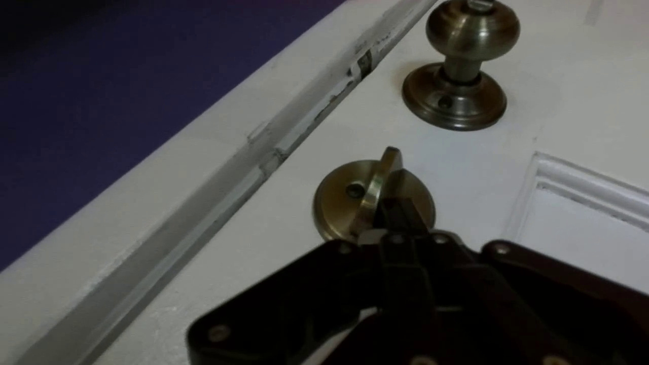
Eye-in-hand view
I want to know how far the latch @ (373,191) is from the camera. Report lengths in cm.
Depth: 17.4 cm.
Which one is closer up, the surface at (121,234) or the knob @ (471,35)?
I'd say the surface at (121,234).
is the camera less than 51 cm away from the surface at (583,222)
Yes.
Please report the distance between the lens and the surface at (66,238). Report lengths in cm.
The surface at (66,238) sits about 16.0 cm away.
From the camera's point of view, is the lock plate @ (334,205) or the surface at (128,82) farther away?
Probably the surface at (128,82).
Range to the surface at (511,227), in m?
Its depth is about 0.196 m.
